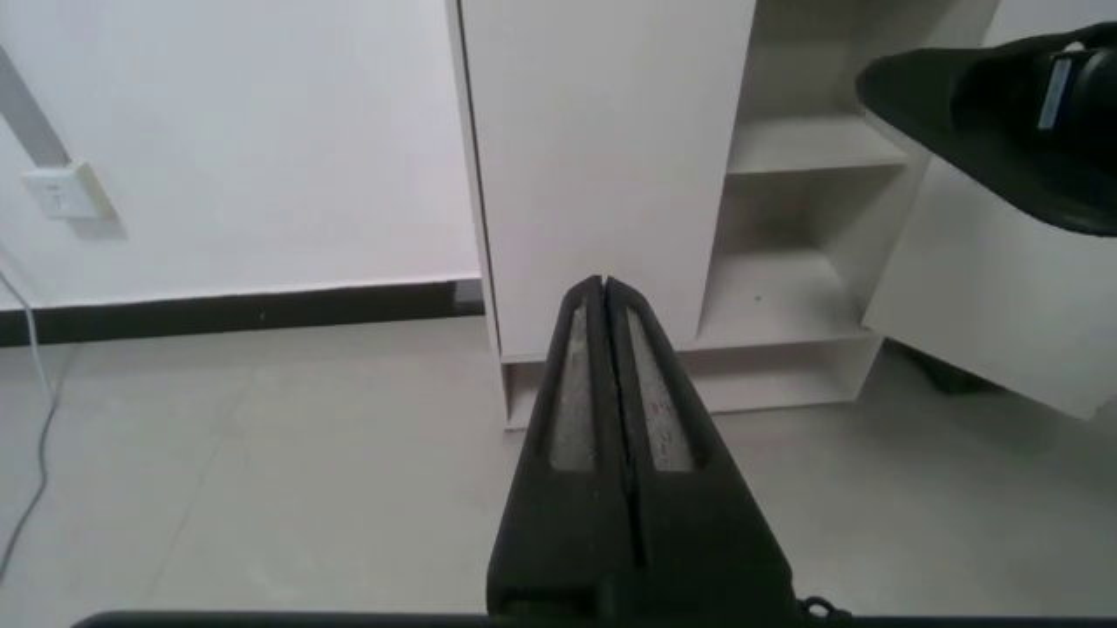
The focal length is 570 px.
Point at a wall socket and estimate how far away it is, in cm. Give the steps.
Pixel: (67, 192)
Endpoints: (65, 167), (71, 219)
Size in pixels = sqrt((71 - 65)**2 + (219 - 167)**2) = 52 px
True size ~ 6.2 cm
Depth = focal length * true size / size in pixels = 570 * 6.2 / 52 = 68.0 cm
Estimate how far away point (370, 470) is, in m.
0.630
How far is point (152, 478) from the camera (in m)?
0.625
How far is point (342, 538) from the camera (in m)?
0.572
